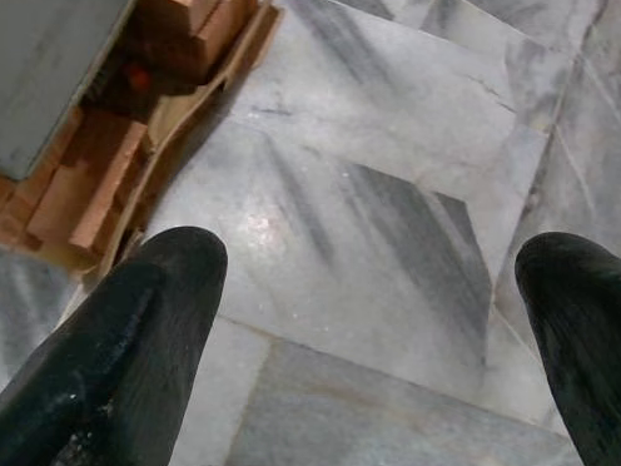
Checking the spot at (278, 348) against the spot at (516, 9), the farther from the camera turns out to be the spot at (516, 9).
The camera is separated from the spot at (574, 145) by 0.906 m.
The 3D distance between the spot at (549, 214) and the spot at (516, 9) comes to 0.438 m.
